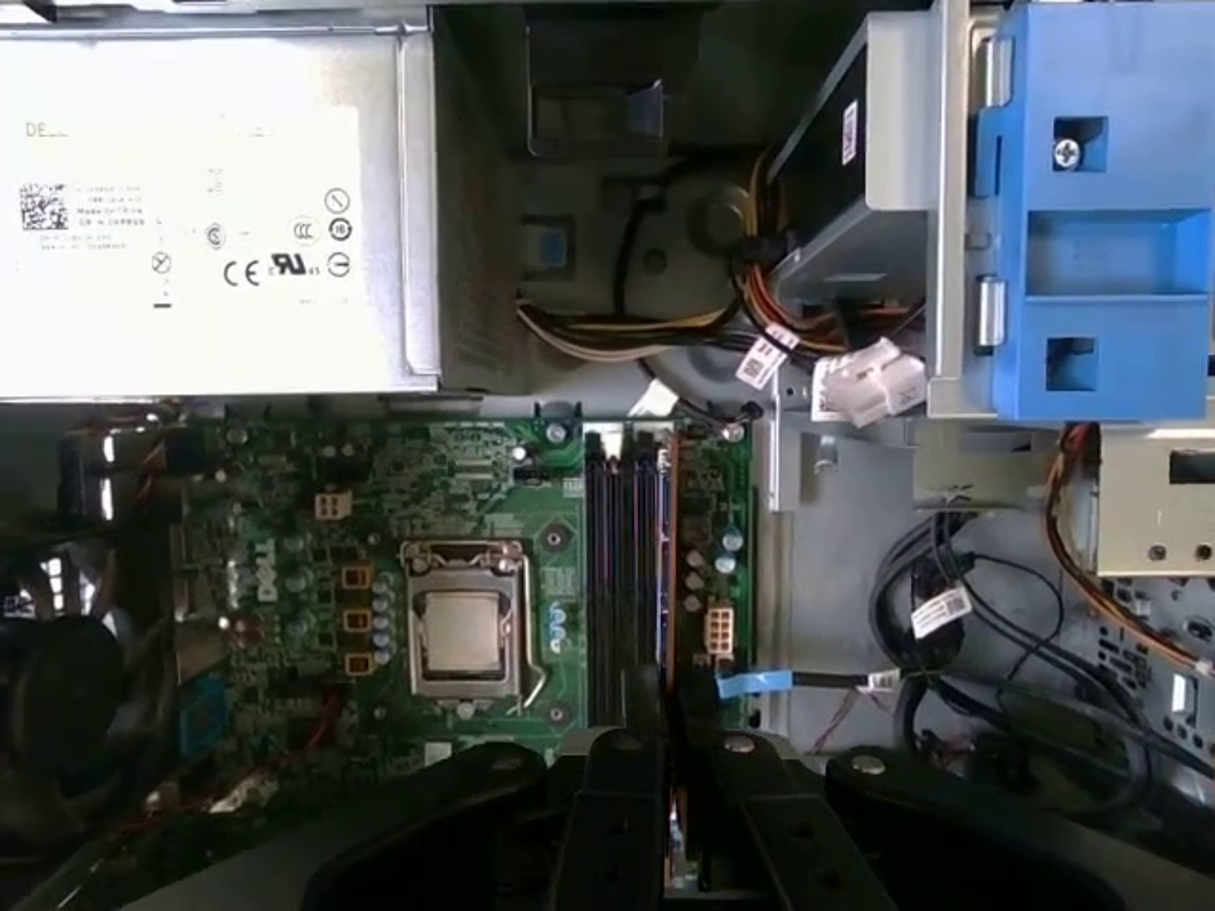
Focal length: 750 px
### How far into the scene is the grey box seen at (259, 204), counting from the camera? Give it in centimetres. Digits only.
16.1

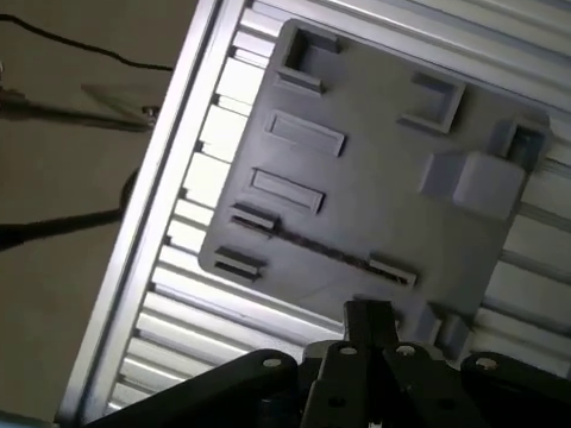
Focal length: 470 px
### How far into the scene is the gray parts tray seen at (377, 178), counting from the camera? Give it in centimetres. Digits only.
35.8

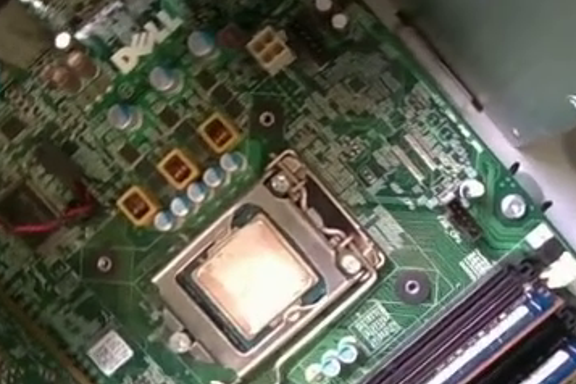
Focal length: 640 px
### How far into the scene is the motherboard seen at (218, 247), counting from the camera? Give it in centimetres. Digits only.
21.3

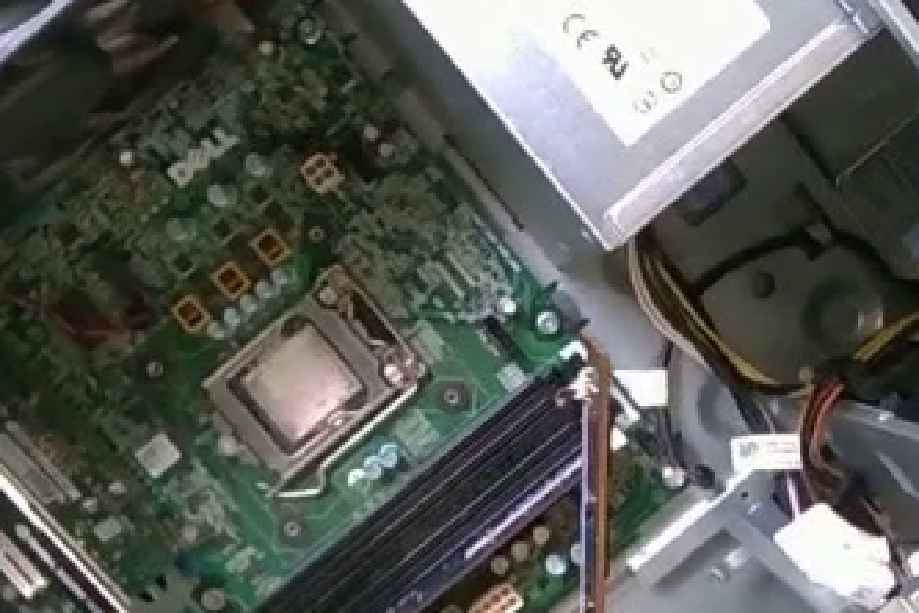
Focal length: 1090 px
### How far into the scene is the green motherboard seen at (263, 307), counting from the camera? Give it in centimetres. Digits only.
38.7

